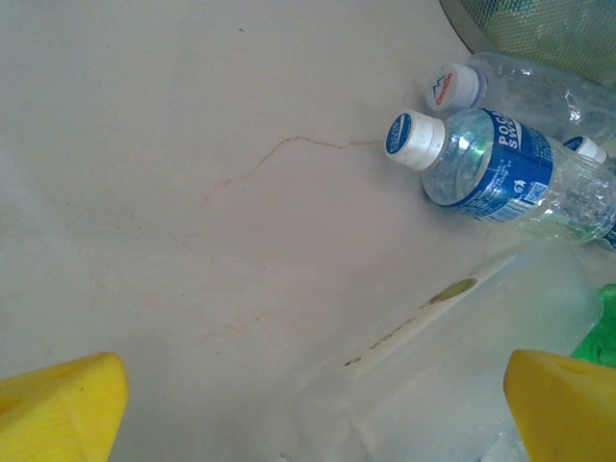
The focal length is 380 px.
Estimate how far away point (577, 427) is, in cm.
6.8
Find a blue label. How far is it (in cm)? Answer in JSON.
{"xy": [512, 187], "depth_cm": 21.1}
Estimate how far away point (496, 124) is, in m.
0.207
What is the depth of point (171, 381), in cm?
16.1
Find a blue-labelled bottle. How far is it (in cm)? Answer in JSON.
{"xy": [491, 168], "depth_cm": 20.4}
